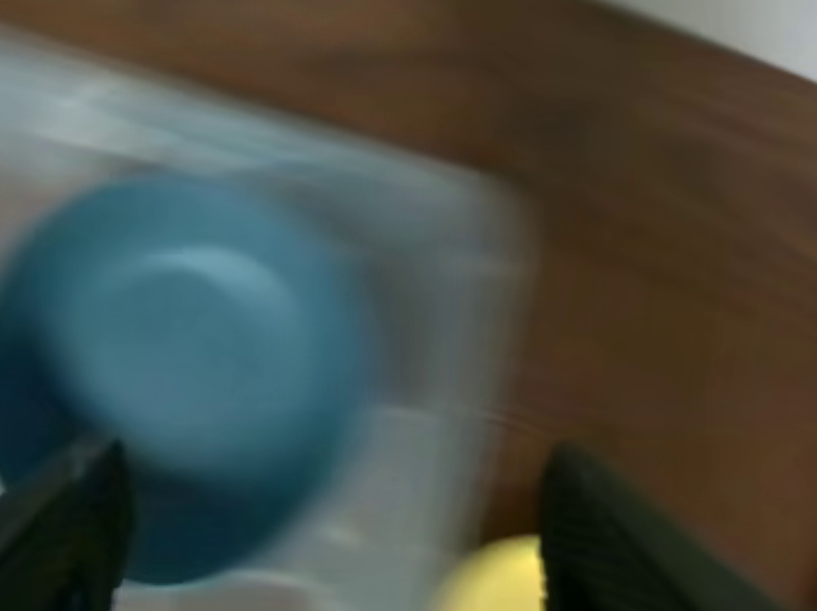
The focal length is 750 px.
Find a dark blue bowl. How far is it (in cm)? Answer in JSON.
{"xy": [179, 339], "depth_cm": 37.1}
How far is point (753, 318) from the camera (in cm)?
44.2
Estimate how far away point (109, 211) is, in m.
0.333
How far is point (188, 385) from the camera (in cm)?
36.7
